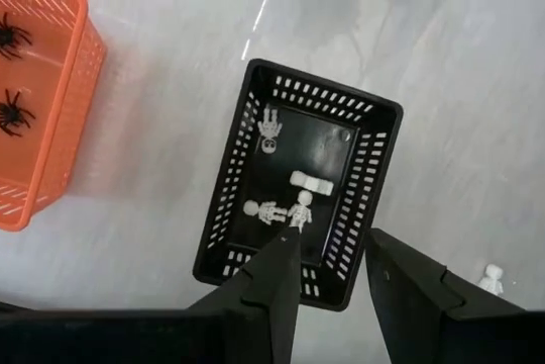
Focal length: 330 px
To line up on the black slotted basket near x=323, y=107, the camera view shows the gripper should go up.
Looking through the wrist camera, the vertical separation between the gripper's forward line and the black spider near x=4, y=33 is 0.08 meters up.
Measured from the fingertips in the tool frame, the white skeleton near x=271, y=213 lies 0.04 meters left, 0.06 meters down and 0.14 meters forward.
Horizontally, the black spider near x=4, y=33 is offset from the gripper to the left.
